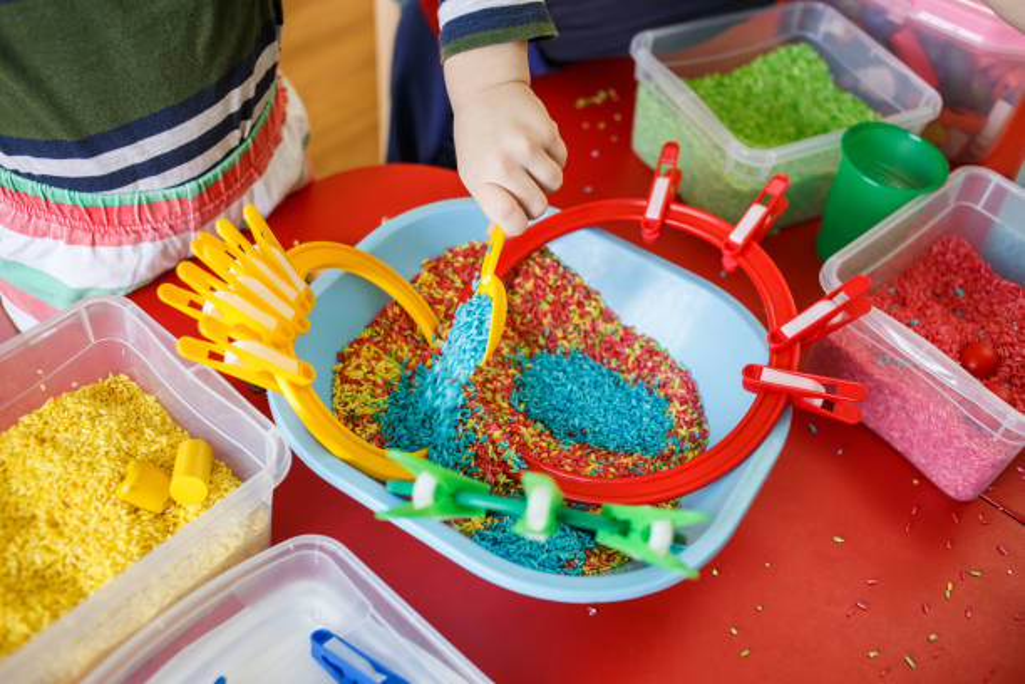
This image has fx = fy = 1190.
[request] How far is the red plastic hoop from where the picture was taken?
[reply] Around 27.3 inches
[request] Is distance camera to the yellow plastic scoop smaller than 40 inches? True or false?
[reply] True
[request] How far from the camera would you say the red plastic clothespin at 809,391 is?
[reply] Around 27.2 inches
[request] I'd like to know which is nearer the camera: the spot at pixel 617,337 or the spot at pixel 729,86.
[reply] The spot at pixel 617,337
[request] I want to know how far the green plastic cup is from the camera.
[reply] Around 32.9 inches
